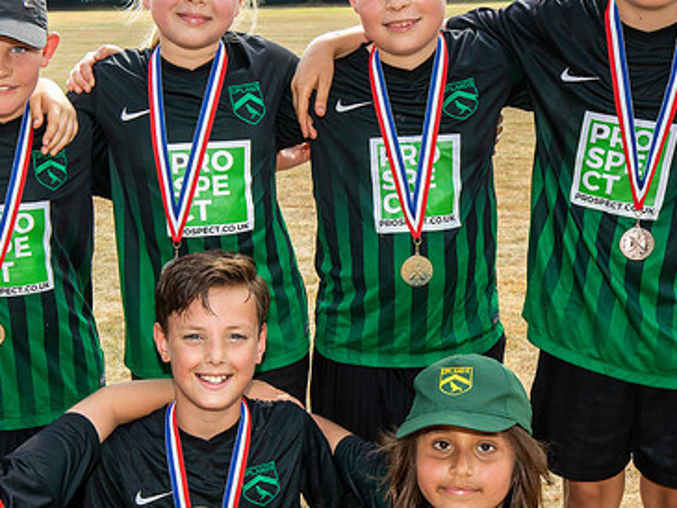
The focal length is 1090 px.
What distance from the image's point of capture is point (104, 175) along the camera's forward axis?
353cm

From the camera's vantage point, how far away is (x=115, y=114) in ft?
11.2

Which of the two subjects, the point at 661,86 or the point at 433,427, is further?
the point at 661,86

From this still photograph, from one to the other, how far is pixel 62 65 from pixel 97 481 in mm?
20697

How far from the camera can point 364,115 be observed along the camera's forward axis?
3.38 meters

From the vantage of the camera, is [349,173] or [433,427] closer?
[433,427]

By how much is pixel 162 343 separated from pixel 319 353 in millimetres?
633

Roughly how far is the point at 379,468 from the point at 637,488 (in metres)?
2.49

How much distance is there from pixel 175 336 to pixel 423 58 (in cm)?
117

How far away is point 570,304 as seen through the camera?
3392 millimetres

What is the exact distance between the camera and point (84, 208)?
3388 mm

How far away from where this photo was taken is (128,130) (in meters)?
3.38

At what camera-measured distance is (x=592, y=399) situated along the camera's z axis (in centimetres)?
336

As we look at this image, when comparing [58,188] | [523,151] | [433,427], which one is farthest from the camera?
[523,151]

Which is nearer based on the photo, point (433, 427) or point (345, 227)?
point (433, 427)

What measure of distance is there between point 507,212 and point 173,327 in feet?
23.8

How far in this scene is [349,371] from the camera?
11.2 feet

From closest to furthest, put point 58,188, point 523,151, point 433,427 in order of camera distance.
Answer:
1. point 433,427
2. point 58,188
3. point 523,151

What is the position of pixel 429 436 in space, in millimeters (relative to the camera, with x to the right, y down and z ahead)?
(230, 467, 2795)

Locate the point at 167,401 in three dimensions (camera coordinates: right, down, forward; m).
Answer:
(-0.48, 0.42, 3.03)

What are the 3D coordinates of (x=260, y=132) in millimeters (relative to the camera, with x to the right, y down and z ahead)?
(-245, -373, 3420)

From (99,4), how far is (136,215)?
6450 centimetres

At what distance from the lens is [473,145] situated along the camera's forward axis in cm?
339
